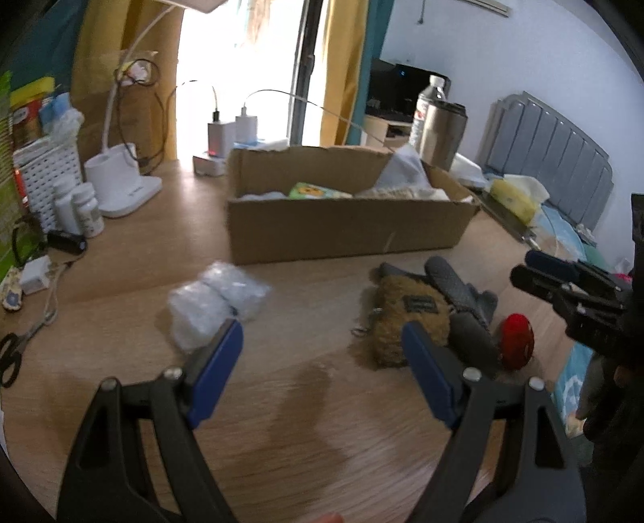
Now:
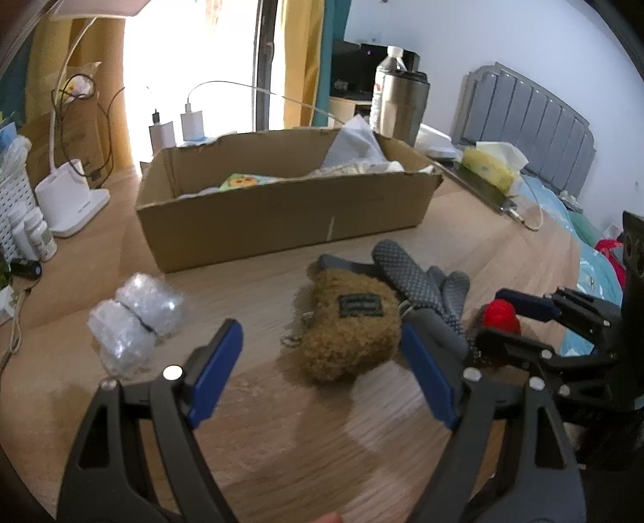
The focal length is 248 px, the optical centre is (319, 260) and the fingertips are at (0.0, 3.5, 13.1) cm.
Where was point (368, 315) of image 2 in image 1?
[427, 311]
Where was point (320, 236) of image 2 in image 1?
[377, 248]
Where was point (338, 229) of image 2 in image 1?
[393, 243]
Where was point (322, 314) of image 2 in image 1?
[390, 309]
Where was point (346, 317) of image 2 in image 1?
[411, 312]
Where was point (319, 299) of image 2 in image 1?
[386, 298]
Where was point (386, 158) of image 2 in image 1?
[430, 185]
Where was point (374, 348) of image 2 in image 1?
[433, 337]
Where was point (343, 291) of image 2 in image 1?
[407, 293]
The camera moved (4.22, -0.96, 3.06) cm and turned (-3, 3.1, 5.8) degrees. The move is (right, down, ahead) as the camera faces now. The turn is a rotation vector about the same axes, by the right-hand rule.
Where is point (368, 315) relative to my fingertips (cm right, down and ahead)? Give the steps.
Match in image 1: (427, 311)
Lens distortion: too large to triangulate
Depth by eye ≈ 13.2 cm
Right of the camera = (x − centre x) × depth / focal length = (368 − 319) × 13.2 / 248 = 2.6 cm
Down from the camera = (y − centre y) × depth / focal length = (315 − 260) × 13.2 / 248 = 2.9 cm
From the fingertips = (right, down, depth) − fingertips = (2.6, 2.9, 13.2) − (0.0, 3.5, 13.1) = (2.6, -0.6, 0.1) cm
Between the fingers? maybe
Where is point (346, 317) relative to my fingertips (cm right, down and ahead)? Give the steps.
Match in image 1: (411, 312)
Lens distortion: too large to triangulate
Depth by eye ≈ 13.2 cm
Right of the camera = (x − centre x) × depth / focal length = (346 − 319) × 13.2 / 248 = 1.4 cm
Down from the camera = (y − centre y) × depth / focal length = (317 − 260) × 13.2 / 248 = 3.0 cm
From the fingertips = (right, down, depth) − fingertips = (1.4, 3.0, 13.2) − (0.0, 3.5, 13.1) = (1.4, -0.5, 0.1) cm
Between the fingers? yes
